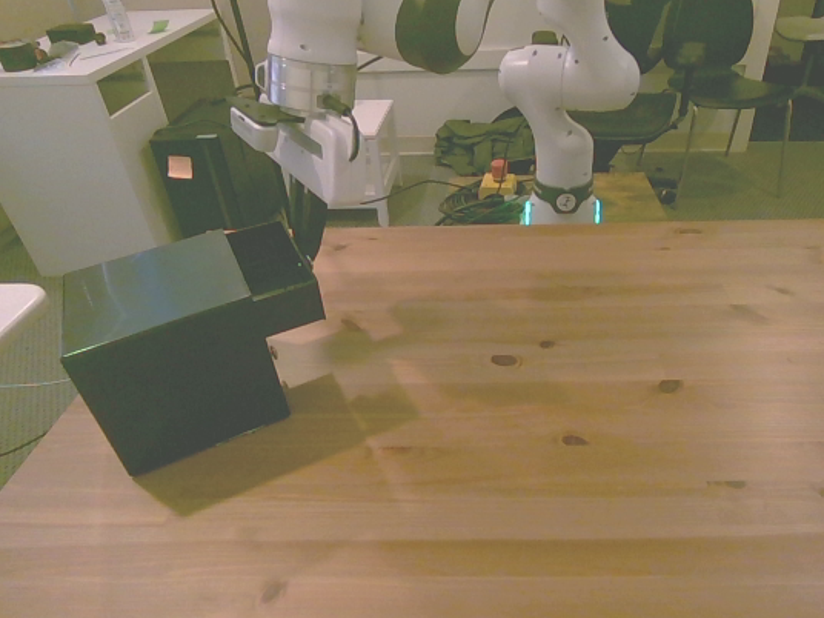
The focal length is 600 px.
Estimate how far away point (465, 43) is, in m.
0.59
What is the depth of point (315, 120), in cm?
57.4
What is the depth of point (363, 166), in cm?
57.4
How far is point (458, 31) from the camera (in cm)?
57.7
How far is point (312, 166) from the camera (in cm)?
59.4
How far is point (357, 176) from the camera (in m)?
0.57
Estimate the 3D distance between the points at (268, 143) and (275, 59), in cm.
14.1
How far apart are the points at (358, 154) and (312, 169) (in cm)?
5.9
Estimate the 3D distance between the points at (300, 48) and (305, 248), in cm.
21.5
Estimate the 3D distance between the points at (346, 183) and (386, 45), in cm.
15.5
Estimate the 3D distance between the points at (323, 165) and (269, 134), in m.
0.15
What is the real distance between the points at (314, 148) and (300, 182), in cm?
7.9
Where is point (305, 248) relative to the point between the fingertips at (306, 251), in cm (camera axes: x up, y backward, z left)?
0.3, 2.5, -0.5
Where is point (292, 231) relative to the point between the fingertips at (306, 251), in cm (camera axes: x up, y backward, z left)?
2.3, 0.7, 1.4
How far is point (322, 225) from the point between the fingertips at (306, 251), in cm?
4.9
